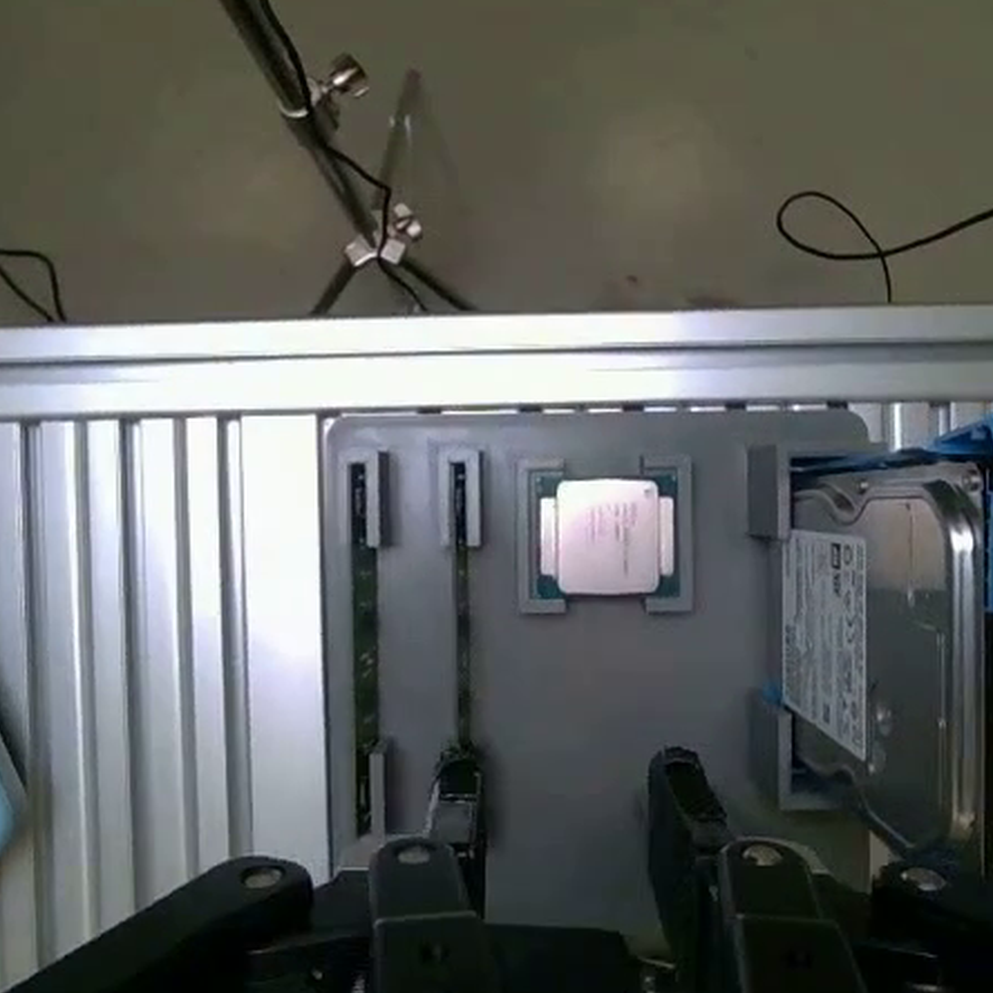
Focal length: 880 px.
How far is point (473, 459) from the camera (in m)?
0.312
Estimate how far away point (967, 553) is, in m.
0.190
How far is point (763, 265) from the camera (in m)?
1.168
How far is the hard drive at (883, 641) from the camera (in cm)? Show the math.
True size: about 9.7 cm
Endpoints: (883, 470), (883, 839)
Apparent size = 839 - 470 = 369 px
Distance from the camera = focal length * true size / apparent size = 880 * 9.7 / 369 = 23.1 cm
